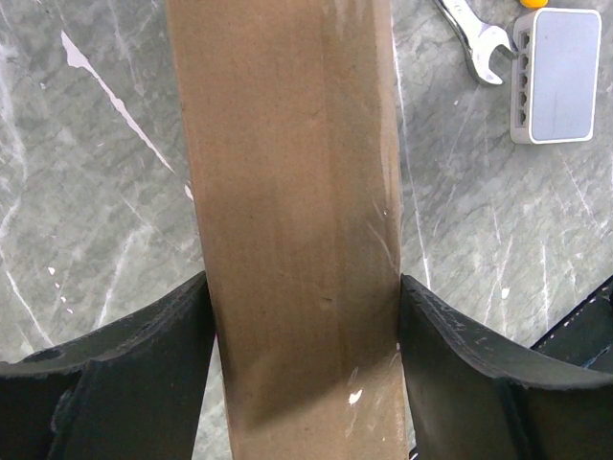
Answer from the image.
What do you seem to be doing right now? I seem to be gripping a brown cardboard box, perhaps to pick it up or set it down.
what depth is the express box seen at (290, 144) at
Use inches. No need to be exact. 4
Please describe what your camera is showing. A brown cardboard box sits between two dark gripper fingers over a grey, marble-patterned surface, with a wrench, a small pale box-shaped object and a bit of something yellow near the top right.
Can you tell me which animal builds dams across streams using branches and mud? The beaver
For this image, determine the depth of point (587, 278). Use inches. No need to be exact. 16
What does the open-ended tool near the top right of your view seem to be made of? It seems to be made of silvery metal.
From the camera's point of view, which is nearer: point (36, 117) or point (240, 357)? point (240, 357)
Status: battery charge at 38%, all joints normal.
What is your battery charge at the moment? 38%
